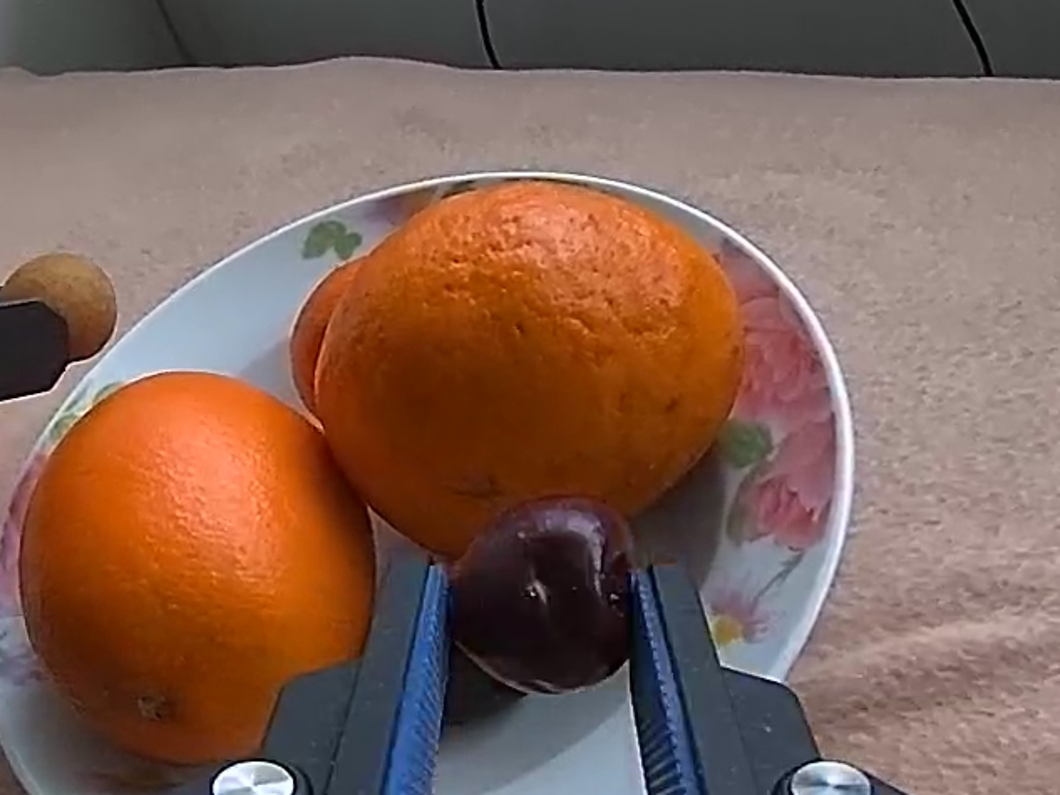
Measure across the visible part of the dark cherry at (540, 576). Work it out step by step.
Physical size ≈ 2.2 cm
Edges: (540, 504), (540, 693)
Size in the image = 693 - 504 = 189 px
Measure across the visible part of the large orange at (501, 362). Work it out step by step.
Physical size ≈ 7.4 cm
Edges: (309, 408), (739, 307)
Size in the image = sqrt((739 - 309)^2 + (408 - 307)^2) = 442 px
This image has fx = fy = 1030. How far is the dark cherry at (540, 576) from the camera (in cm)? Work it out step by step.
Depth = focal length * physical size / size in the image = 1030 * 2.2 / 189 = 12.0 cm
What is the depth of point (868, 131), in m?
0.28
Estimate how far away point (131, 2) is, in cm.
61.8
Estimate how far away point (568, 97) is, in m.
0.34
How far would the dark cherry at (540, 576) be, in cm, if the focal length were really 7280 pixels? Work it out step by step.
Depth = focal length * physical size / size in the image = 7280 * 2.2 / 189 = 84.7 cm
